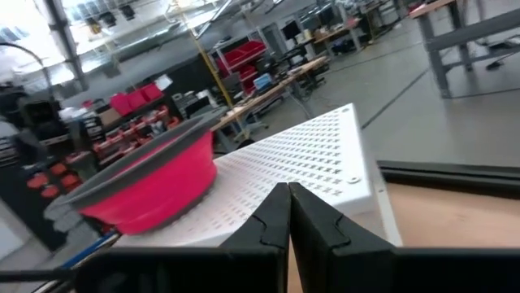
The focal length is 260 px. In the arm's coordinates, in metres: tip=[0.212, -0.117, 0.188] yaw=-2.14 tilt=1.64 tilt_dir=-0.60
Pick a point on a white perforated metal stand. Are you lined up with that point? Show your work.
White perforated metal stand: pixel (313, 155)
Spot straight below the gripper: (342, 289)
Offset right in the image: about 0.019 m, ignoring height (the point only appears left of the landing spot because of the viewpoint)
Offset up in the image: about 0.164 m
Image right, in the arm's axes = (cos(yaw), sin(yaw)) = (cos(-2.14), sin(-2.14)) = (-0.539, -0.842)
Image up, in the arm's axes = (-sin(yaw), cos(yaw)) = (0.842, -0.539)
Move = offset right * image right + offset up * image up = 0.019 * (-0.539, -0.842) + 0.164 * (0.842, -0.539) = (0.128, -0.104) m
Goal = tip + move = (0.212, -0.117) + (0.128, -0.104) = (0.340, -0.221) m
Distance to move = sqrt(0.128^2 + (-0.104)^2) = 0.165 m
Lined up (within 0.02 m)? 0.165 >= 0.02, so no
